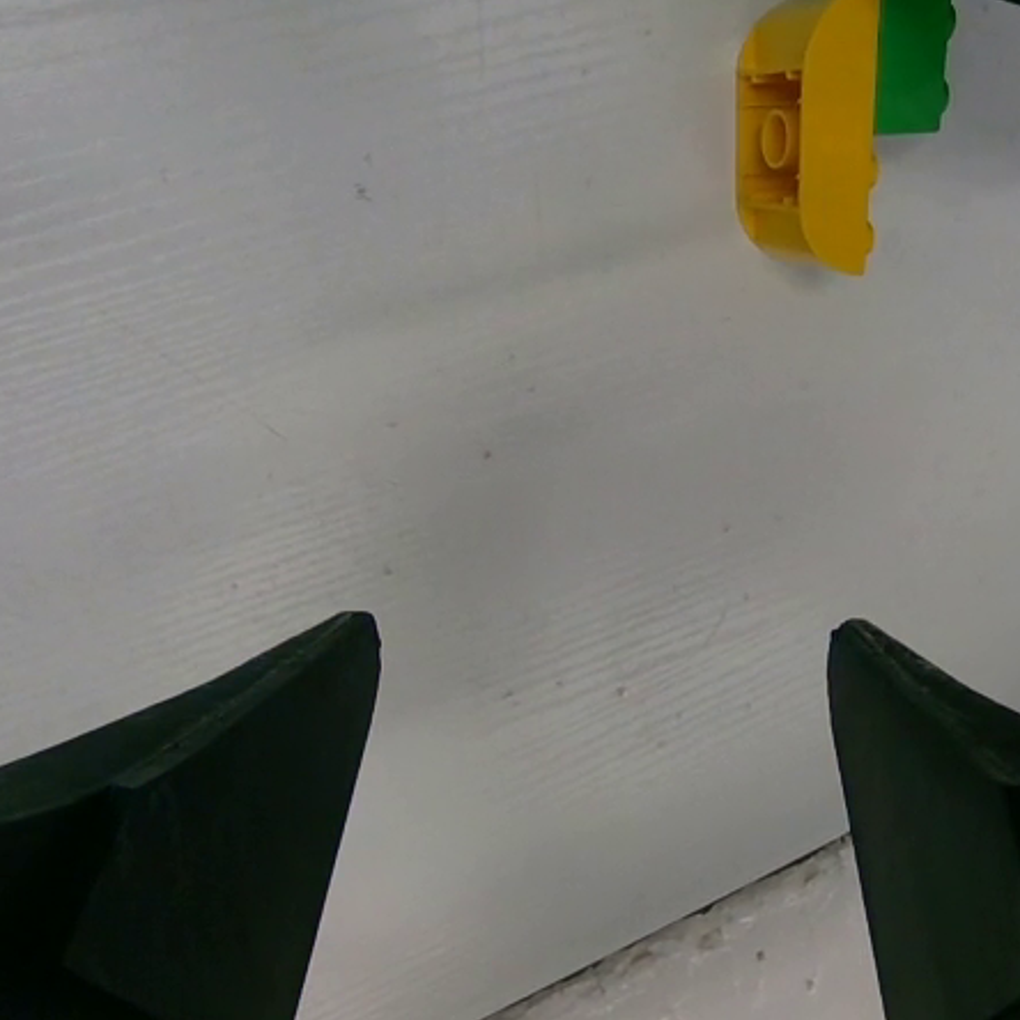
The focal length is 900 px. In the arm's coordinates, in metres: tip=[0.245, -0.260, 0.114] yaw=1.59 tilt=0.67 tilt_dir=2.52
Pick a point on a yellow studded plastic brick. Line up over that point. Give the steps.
Yellow studded plastic brick: at (809, 58)
Where the gripper would land: (450, 479)
Offset right in the picture: about 0.076 m
Offset up in the picture: about 0.097 m
Picture right, in the arm's axes = (cos(yaw), sin(yaw)) = (cos(1.59), sin(1.59)) = (-0.019, 1.000)
Picture up, in the arm's axes = (-sin(yaw), cos(yaw)) = (-1.000, -0.019)
Move = offset right * picture right + offset up * picture up = 0.076 * (-0.019, 1.000) + 0.097 * (-1.000, -0.019) = (-0.098, 0.074) m
Goal = tip + move = (0.245, -0.260) + (-0.098, 0.074) = (0.147, -0.186) m
Length of the move = sqrt((-0.098)^2 + 0.074^2) = 0.123 m
Lined up before moving (within 0.02 m)? 0.123 >= 0.02, so no
